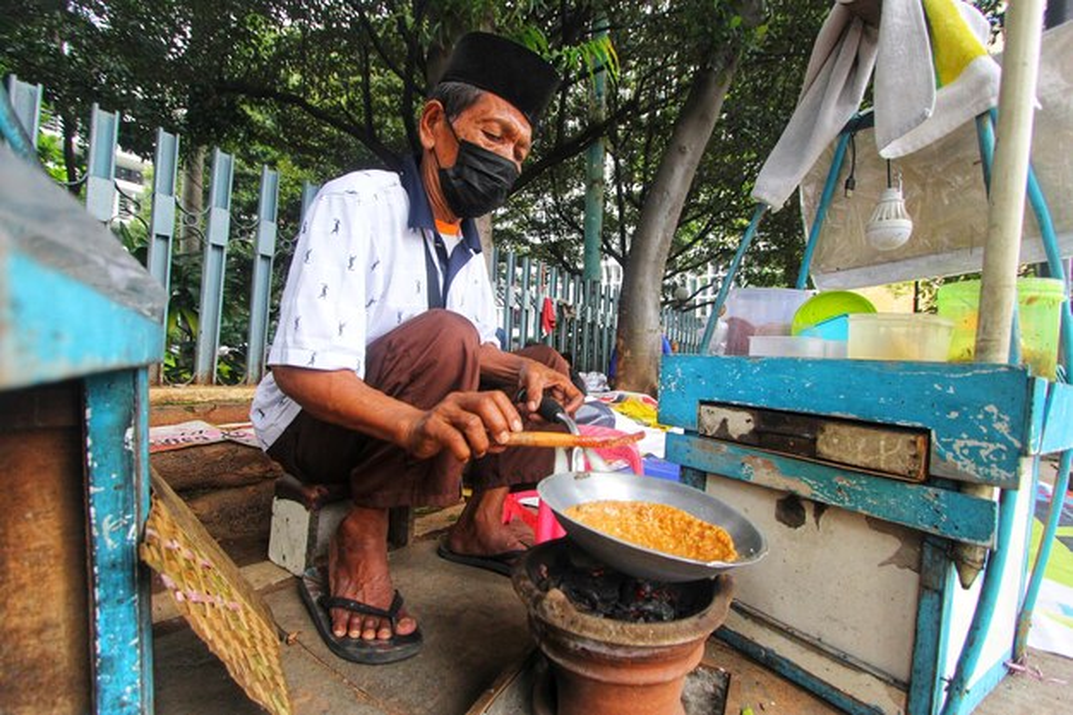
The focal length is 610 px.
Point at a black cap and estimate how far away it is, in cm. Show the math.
Position in the image: (504, 72)
Opposite edges: (455, 48), (554, 93)
Apparent size = sqrt((554 - 455)**2 + (93 - 48)**2) = 109 px
Real size ~ 19.5 cm
Depth = focal length * real size / apparent size = 610 * 19.5 / 109 = 109.1 cm
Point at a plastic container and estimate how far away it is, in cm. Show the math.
Position in the image: (1027, 312)
Opposite edges: (940, 311), (1060, 328)
Apparent size = sqrt((1060 - 940)**2 + (328 - 311)**2) = 121 px
Real size ~ 17.8 cm
Depth = focal length * real size / apparent size = 610 * 17.8 / 121 = 89.7 cm
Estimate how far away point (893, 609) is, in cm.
81.3
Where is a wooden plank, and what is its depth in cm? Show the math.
Position in the image: (876, 396)
Opposite edges: (664, 372), (1031, 424)
Apparent size = sqrt((1031 - 664)**2 + (424 - 372)**2) = 371 px
Real size ~ 47.5 cm
Depth = focal length * real size / apparent size = 610 * 47.5 / 371 = 78.1 cm
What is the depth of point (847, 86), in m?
1.128
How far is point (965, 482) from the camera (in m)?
0.745
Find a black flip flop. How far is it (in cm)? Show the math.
Position in the image: (355, 645)
Opposite edges: (299, 588), (410, 657)
Apparent size = sqrt((410 - 299)**2 + (657 - 588)**2) = 131 px
Real size ~ 19.0 cm
Depth = focal length * real size / apparent size = 610 * 19.0 / 131 = 88.5 cm
